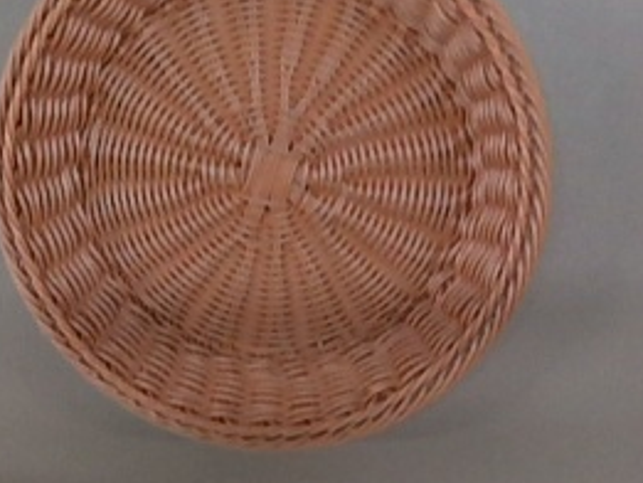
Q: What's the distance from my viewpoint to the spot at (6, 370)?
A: 58.1 cm.
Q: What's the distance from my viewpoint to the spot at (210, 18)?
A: 53.2 cm.
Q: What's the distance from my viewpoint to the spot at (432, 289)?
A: 54.0 cm.
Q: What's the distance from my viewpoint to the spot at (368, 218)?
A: 54.4 cm.
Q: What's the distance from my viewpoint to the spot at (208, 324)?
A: 55.7 cm.
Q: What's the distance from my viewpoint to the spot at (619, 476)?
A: 57.5 cm.
